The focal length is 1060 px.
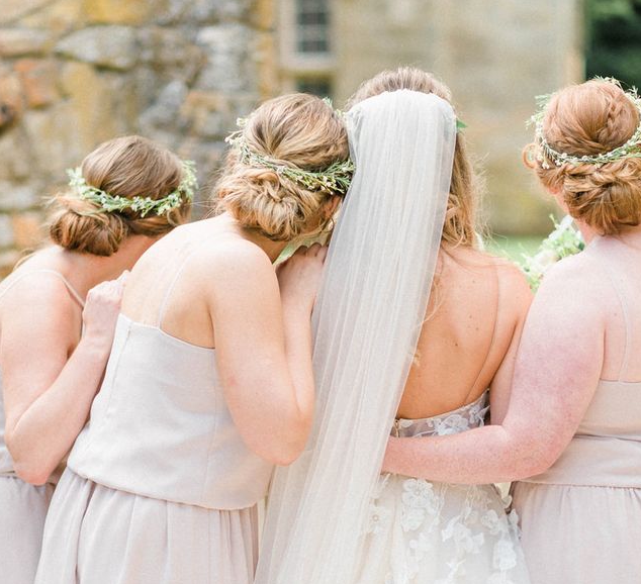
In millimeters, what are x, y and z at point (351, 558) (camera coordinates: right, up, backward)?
(80, -688, -2740)

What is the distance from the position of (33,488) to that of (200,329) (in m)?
0.88

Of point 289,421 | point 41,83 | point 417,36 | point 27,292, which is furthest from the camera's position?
point 417,36

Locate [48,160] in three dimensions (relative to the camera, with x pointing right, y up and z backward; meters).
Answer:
(-1.42, 0.69, -5.51)

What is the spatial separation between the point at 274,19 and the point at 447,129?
3.36 m

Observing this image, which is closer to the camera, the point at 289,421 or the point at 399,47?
the point at 289,421

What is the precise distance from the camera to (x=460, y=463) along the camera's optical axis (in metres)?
2.78

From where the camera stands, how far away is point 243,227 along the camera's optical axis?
2.73 metres

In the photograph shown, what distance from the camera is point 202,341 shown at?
8.58ft

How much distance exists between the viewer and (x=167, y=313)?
8.65 feet

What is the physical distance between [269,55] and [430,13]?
38.9ft

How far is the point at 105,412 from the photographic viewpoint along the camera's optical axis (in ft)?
9.08

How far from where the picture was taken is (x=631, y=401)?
8.92ft

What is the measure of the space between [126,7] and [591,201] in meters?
3.51

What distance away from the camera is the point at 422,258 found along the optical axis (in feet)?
8.98

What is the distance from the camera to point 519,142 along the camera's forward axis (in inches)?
708

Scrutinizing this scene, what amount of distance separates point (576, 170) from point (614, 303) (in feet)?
1.20

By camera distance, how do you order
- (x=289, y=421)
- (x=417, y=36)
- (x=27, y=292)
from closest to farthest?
(x=289, y=421)
(x=27, y=292)
(x=417, y=36)

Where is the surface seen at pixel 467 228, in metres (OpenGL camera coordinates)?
(0.40, 0.17, -2.87)

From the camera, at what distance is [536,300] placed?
2.76m

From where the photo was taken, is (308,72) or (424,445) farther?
(308,72)

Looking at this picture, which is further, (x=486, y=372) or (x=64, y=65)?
(x=64, y=65)

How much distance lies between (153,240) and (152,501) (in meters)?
0.91
